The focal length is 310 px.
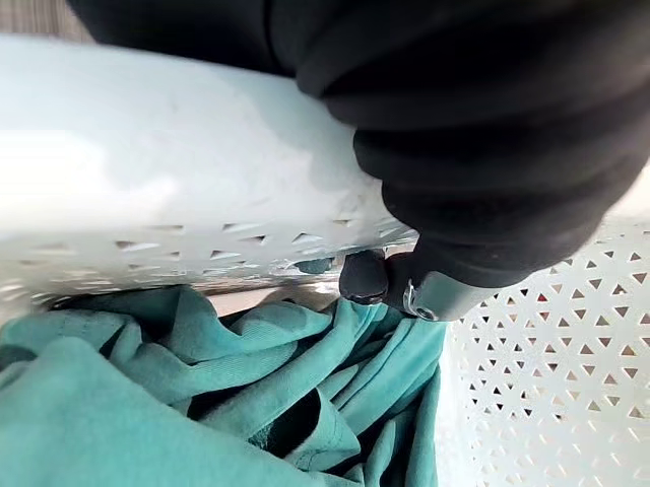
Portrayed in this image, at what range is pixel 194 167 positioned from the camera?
0.053 metres

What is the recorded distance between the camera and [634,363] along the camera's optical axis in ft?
0.511

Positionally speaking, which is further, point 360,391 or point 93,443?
point 360,391

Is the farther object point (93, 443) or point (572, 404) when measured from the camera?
point (572, 404)

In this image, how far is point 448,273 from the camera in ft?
0.279

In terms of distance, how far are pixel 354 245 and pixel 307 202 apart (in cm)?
4.2

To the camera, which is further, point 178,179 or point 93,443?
point 93,443

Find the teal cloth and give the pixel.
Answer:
[203,396]

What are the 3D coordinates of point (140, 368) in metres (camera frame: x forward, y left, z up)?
(0.104, 0.064, -0.039)

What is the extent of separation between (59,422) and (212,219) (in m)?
0.072

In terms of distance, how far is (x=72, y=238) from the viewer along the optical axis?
0.199 ft

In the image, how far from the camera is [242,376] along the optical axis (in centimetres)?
11.3

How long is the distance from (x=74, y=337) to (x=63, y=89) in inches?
3.37

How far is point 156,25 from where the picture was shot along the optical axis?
0.053 metres

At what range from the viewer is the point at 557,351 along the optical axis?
0.187 m

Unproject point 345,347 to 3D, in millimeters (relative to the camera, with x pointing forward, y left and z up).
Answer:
(141, -6, -43)

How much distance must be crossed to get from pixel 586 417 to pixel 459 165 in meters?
0.206

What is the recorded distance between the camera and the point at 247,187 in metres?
0.059
